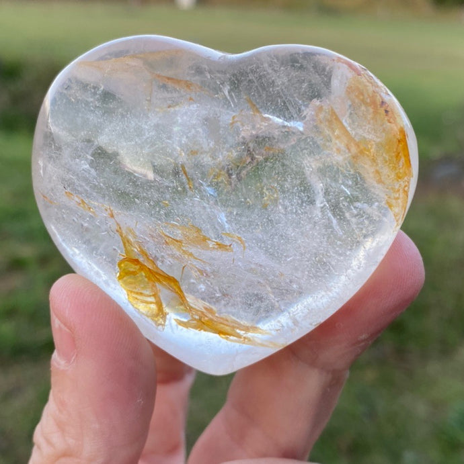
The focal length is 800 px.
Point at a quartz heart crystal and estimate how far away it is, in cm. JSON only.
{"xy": [221, 189], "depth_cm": 15.6}
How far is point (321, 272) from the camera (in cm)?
15.4
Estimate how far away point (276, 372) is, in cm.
18.0
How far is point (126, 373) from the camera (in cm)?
14.7
